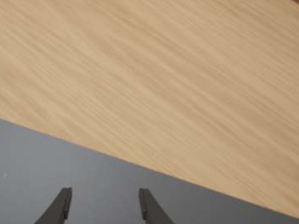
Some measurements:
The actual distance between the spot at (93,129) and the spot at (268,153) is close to 26.0 cm.
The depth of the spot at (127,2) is 53.1 cm.
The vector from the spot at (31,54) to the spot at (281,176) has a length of 41.5 cm.
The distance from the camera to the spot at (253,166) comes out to 46.0 cm.
